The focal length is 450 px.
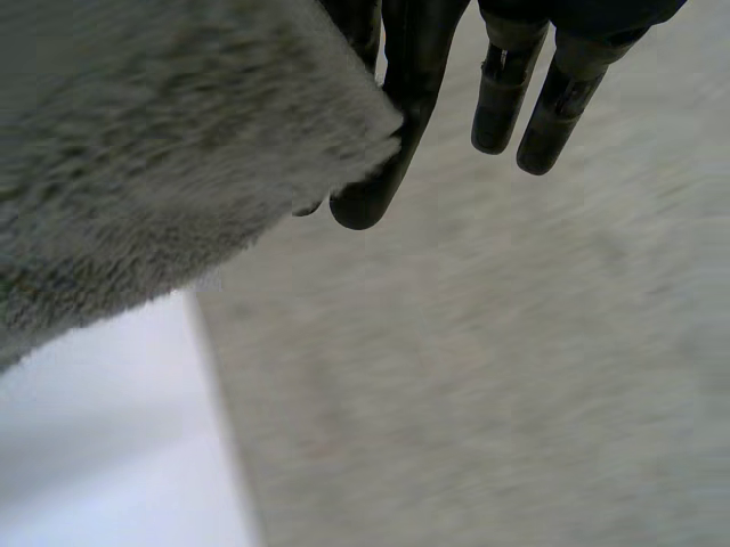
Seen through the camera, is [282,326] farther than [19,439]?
Yes

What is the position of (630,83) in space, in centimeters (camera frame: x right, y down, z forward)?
(34.6, -24.0, 57.2)

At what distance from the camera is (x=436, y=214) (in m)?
0.613

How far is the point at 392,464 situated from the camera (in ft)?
1.906

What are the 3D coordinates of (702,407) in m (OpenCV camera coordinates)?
(0.392, 0.159, 0.512)

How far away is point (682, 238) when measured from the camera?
1.774 feet

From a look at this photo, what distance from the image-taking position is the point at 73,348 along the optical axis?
46.5 centimetres

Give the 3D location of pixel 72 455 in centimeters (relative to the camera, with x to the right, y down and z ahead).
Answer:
(-27.8, 17.9, 42.8)

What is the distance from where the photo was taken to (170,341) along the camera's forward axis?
0.597 meters

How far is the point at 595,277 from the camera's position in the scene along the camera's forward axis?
55.7cm

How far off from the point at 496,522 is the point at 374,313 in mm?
297

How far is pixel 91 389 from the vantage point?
0.468m

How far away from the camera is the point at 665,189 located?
21.70 inches

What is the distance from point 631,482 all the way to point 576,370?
0.450ft

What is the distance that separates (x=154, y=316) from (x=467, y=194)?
0.444 m

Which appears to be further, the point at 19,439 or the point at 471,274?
the point at 471,274

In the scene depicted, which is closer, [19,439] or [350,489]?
[19,439]

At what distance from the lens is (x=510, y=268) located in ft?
1.907

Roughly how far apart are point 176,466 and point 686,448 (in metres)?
0.594

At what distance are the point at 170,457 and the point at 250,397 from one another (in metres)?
0.136

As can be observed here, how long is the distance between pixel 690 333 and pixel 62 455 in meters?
0.686
